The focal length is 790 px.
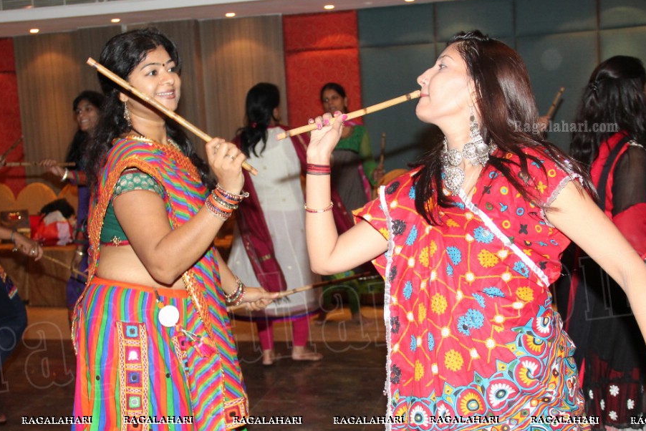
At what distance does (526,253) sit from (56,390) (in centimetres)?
343

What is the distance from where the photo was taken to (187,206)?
1.99m

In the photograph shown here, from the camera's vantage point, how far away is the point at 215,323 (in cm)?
201

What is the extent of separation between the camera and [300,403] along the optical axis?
12.8ft

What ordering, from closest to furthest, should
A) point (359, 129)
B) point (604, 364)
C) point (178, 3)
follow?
point (604, 364), point (359, 129), point (178, 3)

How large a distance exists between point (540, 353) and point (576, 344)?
49.8 inches

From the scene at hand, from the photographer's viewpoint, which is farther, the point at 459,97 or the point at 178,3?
the point at 178,3

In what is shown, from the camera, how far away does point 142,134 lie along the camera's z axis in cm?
208

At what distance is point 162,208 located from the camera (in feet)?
6.18

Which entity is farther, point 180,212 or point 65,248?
point 65,248

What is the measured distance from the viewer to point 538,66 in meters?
7.12

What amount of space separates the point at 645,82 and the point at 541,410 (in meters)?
1.51

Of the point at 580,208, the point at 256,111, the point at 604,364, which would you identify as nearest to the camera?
the point at 580,208

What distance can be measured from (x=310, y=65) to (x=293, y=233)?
3.50 meters

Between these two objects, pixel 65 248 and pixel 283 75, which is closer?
pixel 65 248

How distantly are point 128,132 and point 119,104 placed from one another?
0.28 ft

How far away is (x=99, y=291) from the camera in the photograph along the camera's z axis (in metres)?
1.97

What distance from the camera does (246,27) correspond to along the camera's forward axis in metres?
7.61

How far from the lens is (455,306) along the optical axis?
5.03 feet

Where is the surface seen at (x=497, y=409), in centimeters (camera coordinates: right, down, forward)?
(33, 37, 151)

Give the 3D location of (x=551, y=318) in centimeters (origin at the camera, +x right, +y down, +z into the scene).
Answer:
(45, 21, 158)

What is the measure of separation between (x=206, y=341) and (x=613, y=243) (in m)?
1.01

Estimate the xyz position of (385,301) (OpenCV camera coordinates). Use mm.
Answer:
(131, 179, 1657)
